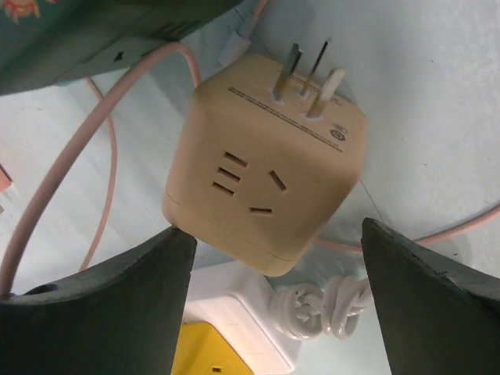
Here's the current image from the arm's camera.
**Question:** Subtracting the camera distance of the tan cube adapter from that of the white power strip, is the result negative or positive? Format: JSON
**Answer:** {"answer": "positive"}

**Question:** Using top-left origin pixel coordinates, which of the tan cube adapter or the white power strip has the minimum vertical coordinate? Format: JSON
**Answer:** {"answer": "the tan cube adapter"}

